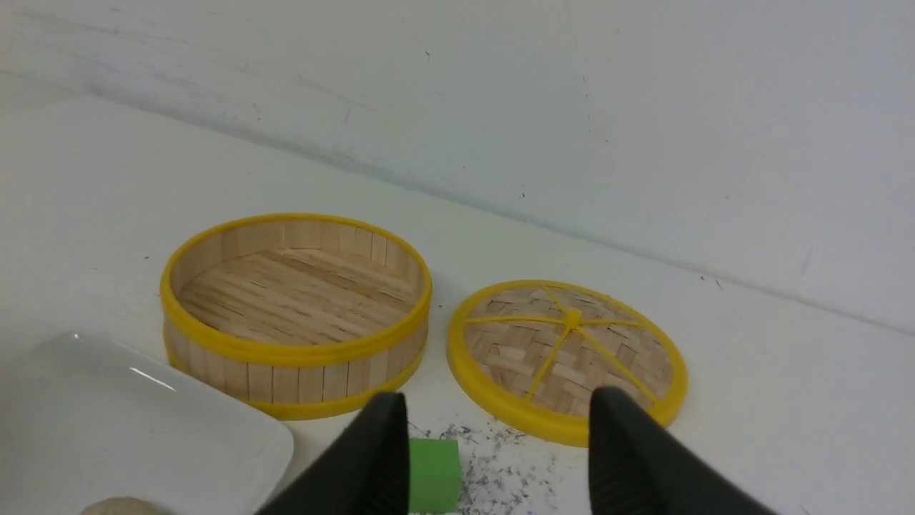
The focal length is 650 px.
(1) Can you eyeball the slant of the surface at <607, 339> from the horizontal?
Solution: ~10°
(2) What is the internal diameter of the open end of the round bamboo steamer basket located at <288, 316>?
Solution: ~209 mm
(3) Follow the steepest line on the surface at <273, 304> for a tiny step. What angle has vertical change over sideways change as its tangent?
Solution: ~1°
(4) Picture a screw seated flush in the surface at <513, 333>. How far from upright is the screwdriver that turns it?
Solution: ~15°
